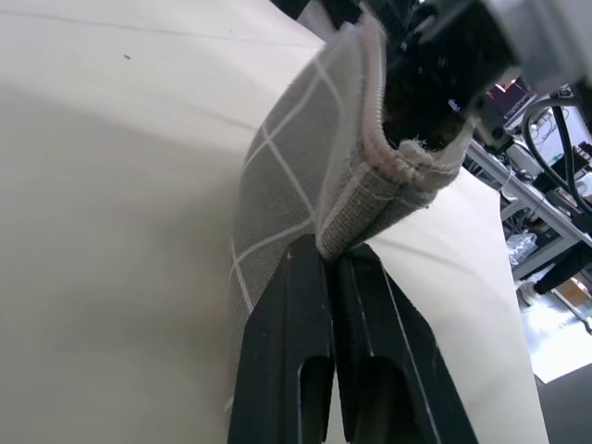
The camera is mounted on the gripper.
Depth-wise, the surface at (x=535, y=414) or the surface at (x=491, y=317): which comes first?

surface at (x=535, y=414)

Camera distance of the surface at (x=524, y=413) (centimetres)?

25.5

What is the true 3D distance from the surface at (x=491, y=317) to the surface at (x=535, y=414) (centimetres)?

8.6

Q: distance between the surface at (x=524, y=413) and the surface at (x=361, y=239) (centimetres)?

27.2

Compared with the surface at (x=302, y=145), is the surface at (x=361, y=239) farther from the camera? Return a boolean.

false

